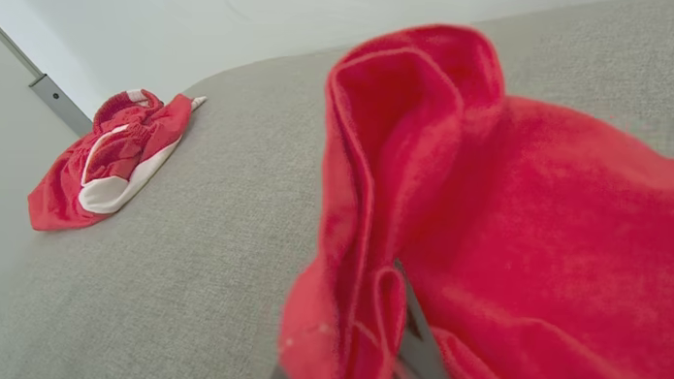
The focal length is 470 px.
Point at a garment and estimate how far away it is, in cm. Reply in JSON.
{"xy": [108, 164], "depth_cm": 39.1}
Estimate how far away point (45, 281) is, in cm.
37.7
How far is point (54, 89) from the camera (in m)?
0.979
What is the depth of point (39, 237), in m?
0.456
